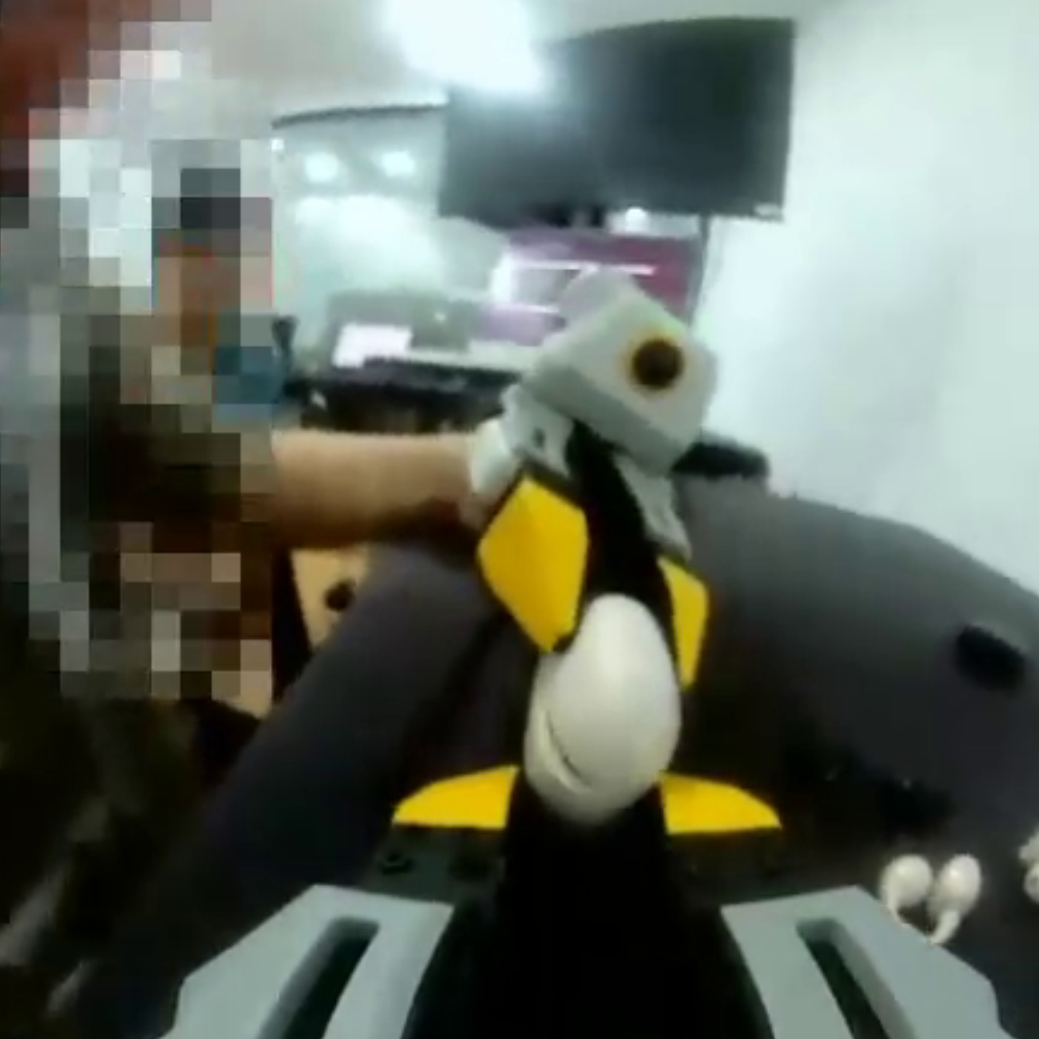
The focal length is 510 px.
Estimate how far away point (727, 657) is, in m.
0.213
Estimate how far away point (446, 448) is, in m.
0.301
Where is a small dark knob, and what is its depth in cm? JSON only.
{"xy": [989, 655], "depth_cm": 23.5}
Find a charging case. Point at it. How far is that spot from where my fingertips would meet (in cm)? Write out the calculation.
Where the fingertips would meet: at (631, 750), depth ~ 12.8 cm
Charging case: at (600, 696), depth ~ 10.2 cm
Forward = object depth - fingertip depth = 10.2 - 12.8 = -2.6 cm
Right of the fingertips ~ -0.9 cm
Down from the fingertips ~ -2.4 cm
Distance = sqrt(forward**2 + right**2 + down**2) = sqrt((-2.6)**2 + (-0.9)**2 + (-2.4)**2) = 3.7 cm
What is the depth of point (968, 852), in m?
0.102
